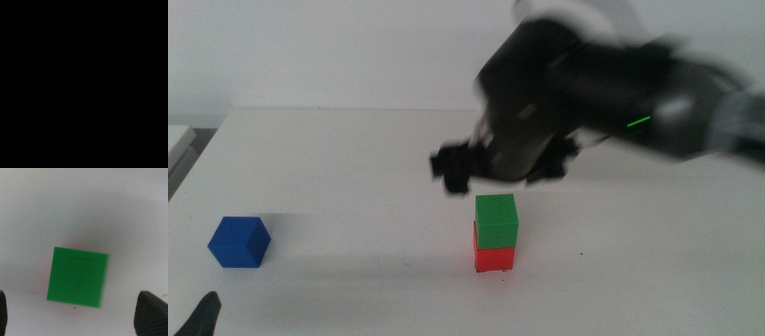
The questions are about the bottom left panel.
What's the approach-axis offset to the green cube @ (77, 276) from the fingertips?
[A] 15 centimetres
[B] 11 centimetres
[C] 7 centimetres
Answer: C
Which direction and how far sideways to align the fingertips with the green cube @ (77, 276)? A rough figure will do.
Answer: 1 centimetre right
